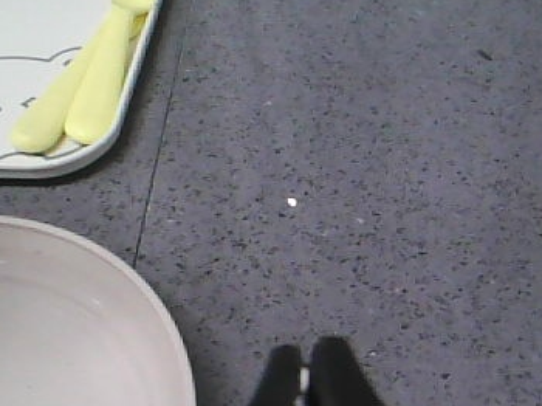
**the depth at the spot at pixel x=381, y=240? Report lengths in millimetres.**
324

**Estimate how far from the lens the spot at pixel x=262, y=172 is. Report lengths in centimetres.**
36

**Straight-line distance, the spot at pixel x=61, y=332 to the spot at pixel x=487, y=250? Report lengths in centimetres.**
17

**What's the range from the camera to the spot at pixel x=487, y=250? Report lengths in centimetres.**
32

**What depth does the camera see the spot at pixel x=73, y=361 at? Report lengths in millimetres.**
283

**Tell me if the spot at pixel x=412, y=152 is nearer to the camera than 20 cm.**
no

